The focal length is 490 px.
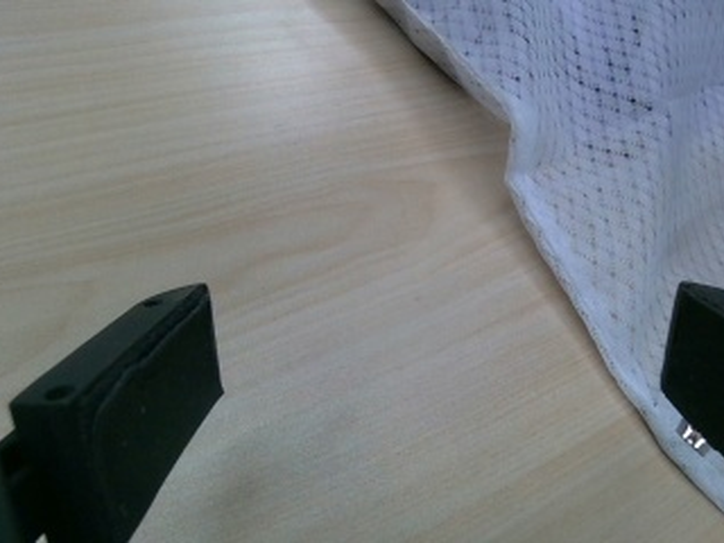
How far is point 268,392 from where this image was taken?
151mm

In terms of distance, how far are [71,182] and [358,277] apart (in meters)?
0.107

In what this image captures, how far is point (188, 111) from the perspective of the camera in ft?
0.661

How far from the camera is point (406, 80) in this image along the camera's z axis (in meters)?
0.229

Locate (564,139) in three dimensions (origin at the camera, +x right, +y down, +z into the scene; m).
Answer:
(0.084, -0.055, 0.198)

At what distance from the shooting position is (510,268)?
18.3 cm

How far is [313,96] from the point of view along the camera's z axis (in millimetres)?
216

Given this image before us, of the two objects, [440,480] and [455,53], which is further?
[455,53]

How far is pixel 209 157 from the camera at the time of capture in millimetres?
192

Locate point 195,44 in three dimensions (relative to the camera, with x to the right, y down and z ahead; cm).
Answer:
(-7.3, -10.1, 22.2)

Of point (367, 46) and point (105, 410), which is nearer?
point (105, 410)

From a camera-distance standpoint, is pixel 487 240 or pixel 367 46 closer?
pixel 487 240

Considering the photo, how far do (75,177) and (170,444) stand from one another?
138 millimetres

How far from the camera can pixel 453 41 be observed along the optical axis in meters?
0.204

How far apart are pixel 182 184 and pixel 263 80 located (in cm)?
6.5

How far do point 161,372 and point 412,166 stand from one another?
150 millimetres

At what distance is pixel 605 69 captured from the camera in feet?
0.685
